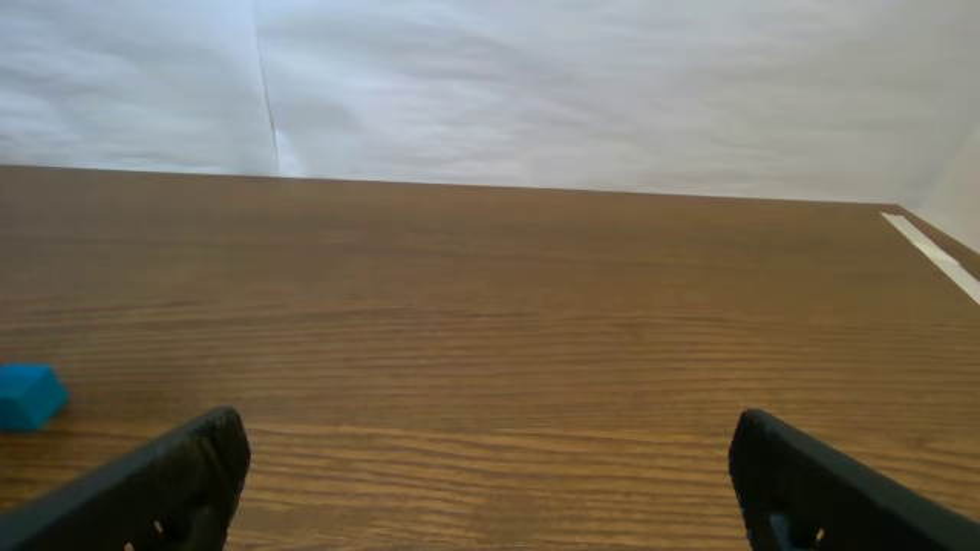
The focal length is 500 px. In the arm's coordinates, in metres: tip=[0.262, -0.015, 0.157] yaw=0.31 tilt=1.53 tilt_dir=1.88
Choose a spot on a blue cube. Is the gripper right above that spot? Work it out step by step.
Blue cube: pixel (28, 395)
Going straight down, the gripper lands: below the image
Error right in the image ≈ -0.261 m
Error up in the image ≈ 0.139 m
Image right, in the arm's axes = (cos(yaw), sin(yaw)) = (cos(0.31), sin(0.31)) = (0.952, 0.305)
Image up, in the arm's axes = (-sin(yaw), cos(yaw)) = (-0.305, 0.952)
Move = error right × image right + error up × image up = -0.261 × (0.952, 0.305) + 0.139 × (-0.305, 0.952) = (-0.291, 0.053) m
Target = tip + move = (0.262, -0.015) + (-0.291, 0.053) = (-0.029, 0.038) m
Distance to move = √((-0.291)² + 0.053²) = 0.296 m
Lined up (within 0.02 m)? 0.296 ≥ 0.02, so no
